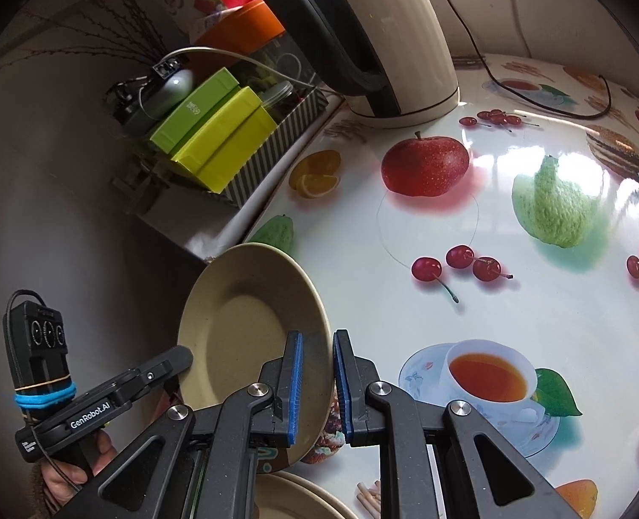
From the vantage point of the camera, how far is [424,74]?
195 mm

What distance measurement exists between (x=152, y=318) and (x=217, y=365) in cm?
94.4

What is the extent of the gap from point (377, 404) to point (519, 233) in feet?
0.505

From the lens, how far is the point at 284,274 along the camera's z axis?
14.1 cm

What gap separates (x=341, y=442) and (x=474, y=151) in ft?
0.835

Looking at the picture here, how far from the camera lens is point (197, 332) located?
7.08 inches

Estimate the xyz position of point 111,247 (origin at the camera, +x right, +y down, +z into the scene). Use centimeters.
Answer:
(-74.3, -5.1, 71.6)

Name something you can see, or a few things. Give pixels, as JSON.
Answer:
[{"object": "cream kettle", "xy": [381, 46]}]

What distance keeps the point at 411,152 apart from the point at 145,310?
1038 mm

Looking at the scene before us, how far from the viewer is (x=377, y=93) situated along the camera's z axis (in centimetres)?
22.1

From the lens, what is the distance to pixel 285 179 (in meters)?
0.305

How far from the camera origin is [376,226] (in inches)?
8.11

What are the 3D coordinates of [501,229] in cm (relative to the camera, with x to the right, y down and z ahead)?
(12.8, -2.2, 15.0)

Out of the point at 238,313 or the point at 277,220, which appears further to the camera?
the point at 277,220

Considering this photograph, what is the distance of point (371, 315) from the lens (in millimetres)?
173

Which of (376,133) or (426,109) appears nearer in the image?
(426,109)

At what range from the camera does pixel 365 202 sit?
22.3 cm

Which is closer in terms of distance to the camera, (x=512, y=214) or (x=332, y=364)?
(x=332, y=364)
